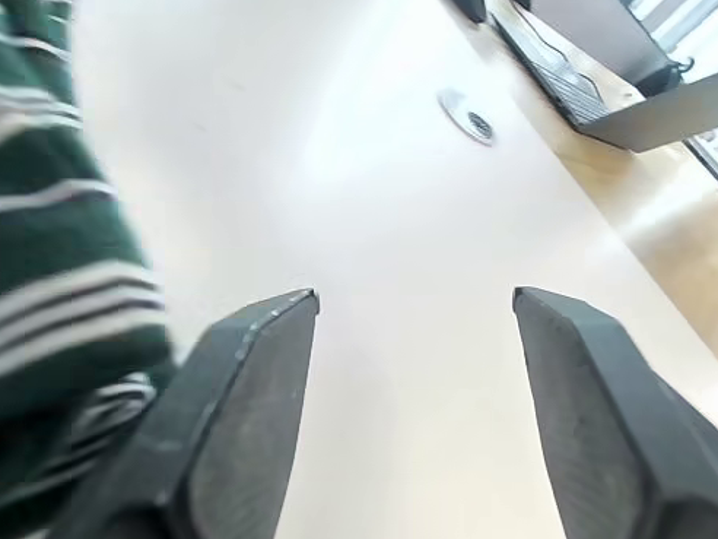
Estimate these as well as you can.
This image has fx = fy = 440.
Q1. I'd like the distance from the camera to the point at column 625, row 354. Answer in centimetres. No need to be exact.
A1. Maybe 6 centimetres.

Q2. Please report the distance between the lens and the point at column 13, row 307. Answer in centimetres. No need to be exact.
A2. I'd say 8 centimetres.

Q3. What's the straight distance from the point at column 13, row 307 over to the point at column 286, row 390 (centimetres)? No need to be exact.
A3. About 5 centimetres, straight-line.

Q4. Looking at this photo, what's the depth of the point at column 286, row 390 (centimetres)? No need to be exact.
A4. The point at column 286, row 390 sits about 8 centimetres away.

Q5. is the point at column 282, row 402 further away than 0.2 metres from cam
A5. no

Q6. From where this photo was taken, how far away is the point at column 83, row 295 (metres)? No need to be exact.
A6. That's 0.09 metres.

